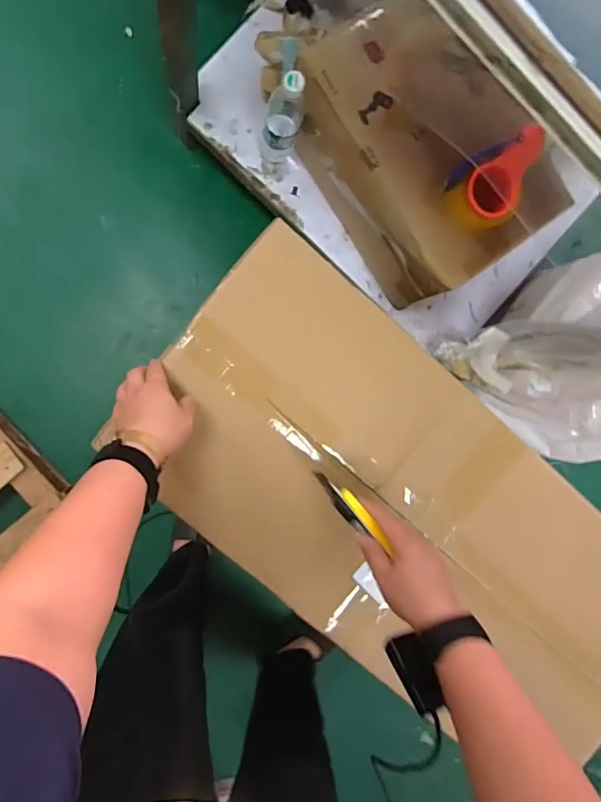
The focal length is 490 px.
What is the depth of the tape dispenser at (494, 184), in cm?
74.6
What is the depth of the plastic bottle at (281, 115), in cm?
85.3
